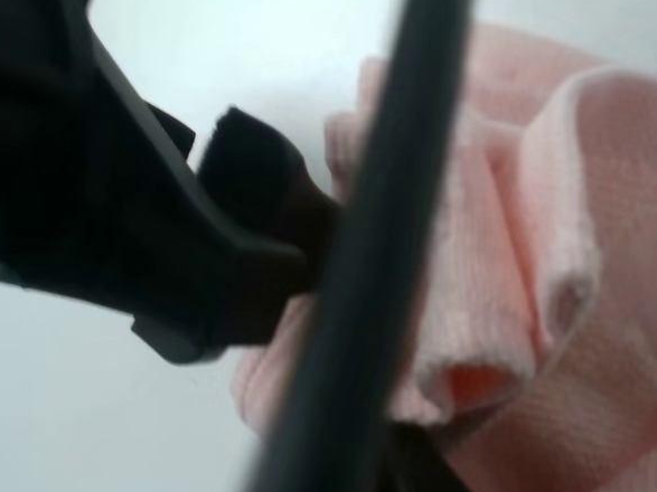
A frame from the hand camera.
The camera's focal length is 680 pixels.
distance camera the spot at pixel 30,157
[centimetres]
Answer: 12.7
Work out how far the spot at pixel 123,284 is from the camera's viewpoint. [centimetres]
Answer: 13.2
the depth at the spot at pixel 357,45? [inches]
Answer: 8.3
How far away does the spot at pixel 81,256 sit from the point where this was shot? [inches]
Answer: 5.2
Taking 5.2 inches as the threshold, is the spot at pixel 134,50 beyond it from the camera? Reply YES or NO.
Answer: YES
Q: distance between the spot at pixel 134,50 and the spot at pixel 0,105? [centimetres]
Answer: 16.2
